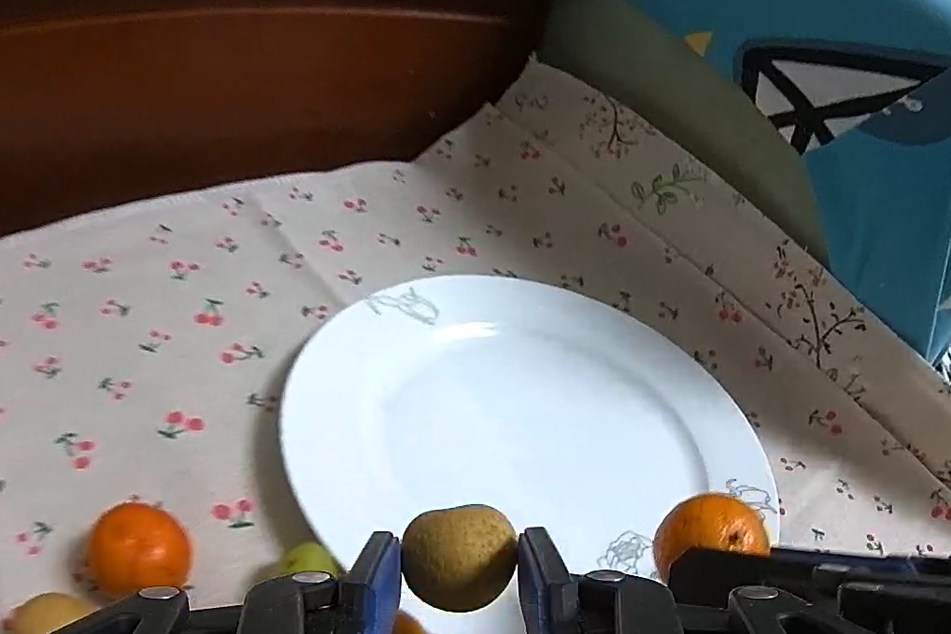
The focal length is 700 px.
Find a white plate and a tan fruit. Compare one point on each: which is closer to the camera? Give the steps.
White plate: pixel (533, 401), depth ≈ 30.4 cm
Tan fruit: pixel (455, 553), depth ≈ 14.0 cm
Depths: 14.0 < 30.4
Answer: tan fruit
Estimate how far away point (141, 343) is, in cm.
27.7
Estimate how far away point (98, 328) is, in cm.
27.6
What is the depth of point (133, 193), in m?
0.38
